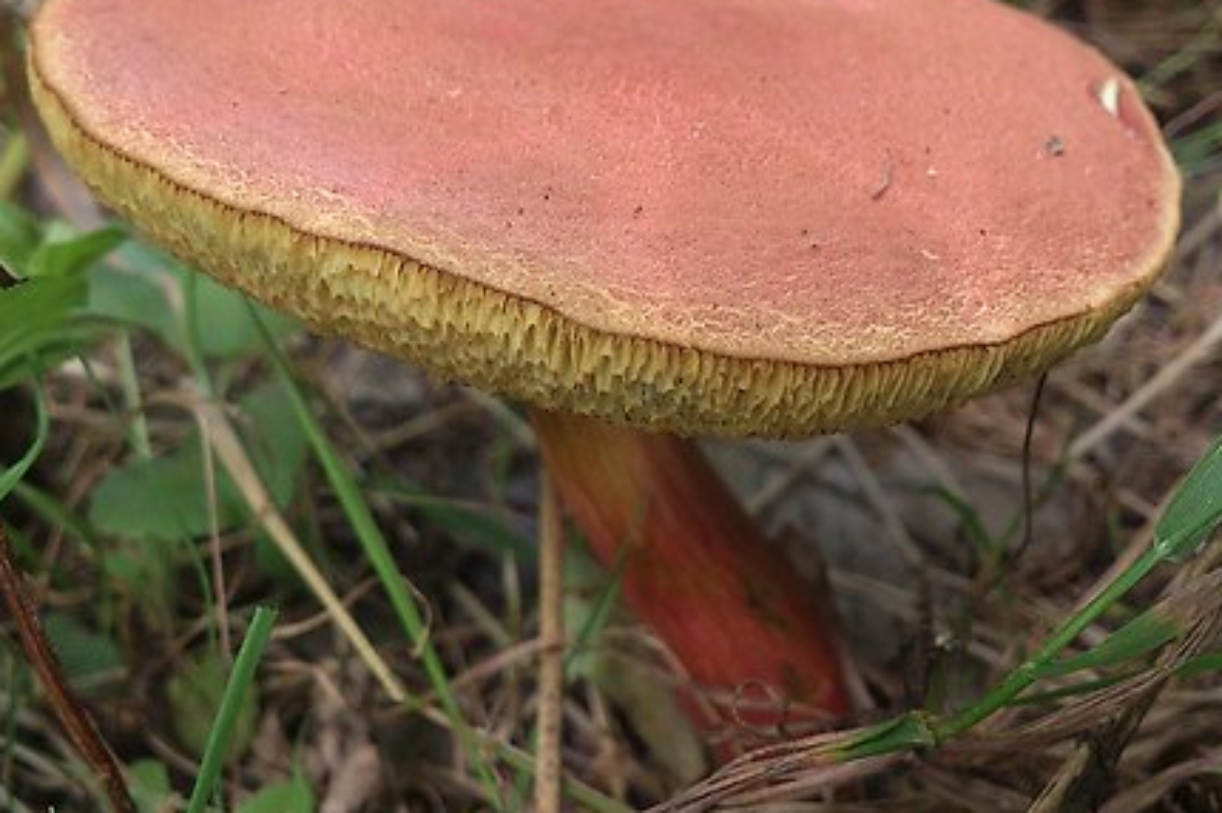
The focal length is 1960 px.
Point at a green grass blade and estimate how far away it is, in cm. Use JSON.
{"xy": [217, 754], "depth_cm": 11.1}
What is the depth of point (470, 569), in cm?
15.4
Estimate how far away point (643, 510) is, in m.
0.136
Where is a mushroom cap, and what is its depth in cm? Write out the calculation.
Position in the image: (612, 157)
Endpoints: (32, 72), (1166, 243)
Apparent size = √((1166 − 32)² + (243 − 72)²) = 1147 px
True size ≈ 6.6 cm
Depth = focal length × true size ÷ apparent size = 1960 × 6.6 ÷ 1147 = 11.3 cm
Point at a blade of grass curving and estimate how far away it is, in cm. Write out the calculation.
Position in the image: (382, 567)
Endpoints: (251, 305), (507, 811)
Apparent size = √((507 − 251)² + (811 − 305)²) = 567 px
True size ≈ 3.9 cm
Depth = focal length × true size ÷ apparent size = 1960 × 3.9 ÷ 567 = 13.5 cm
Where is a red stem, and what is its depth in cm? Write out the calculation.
Position in the image: (700, 575)
Endpoints: (541, 410), (822, 723)
Apparent size = √((822 − 541)² + (723 − 410)²) = 421 px
True size ≈ 2.9 cm
Depth = focal length × true size ÷ apparent size = 1960 × 2.9 ÷ 421 = 13.5 cm
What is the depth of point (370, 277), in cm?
10.5
